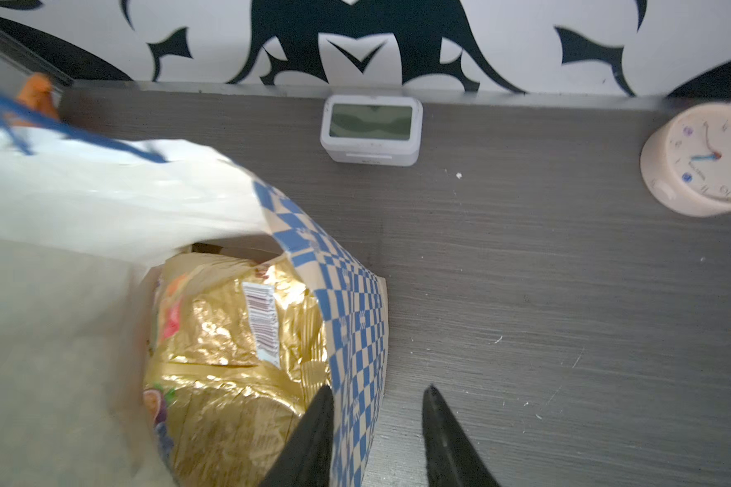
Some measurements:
To find the white digital clock near 370,131 in the image after spotting the large gold packet near 238,364, should I look left or right? -> right
If they were matching objects, which would take up more pixels in this wrist-camera shot, the white digital clock near 370,131 or the large gold packet near 238,364? -> the large gold packet
To grab the large gold packet near 238,364 from the side while staying clear of the white digital clock near 370,131, approach from its right or left side, camera's view? -> left
Stretching a string straight from the camera to each, which of the white digital clock near 370,131 or the large gold packet near 238,364 needs more string? -> the white digital clock
If a waterline drawn on the image rose steadily from its bottom edge, which of the white digital clock near 370,131 or the large gold packet near 238,364 would it reach first? -> the large gold packet
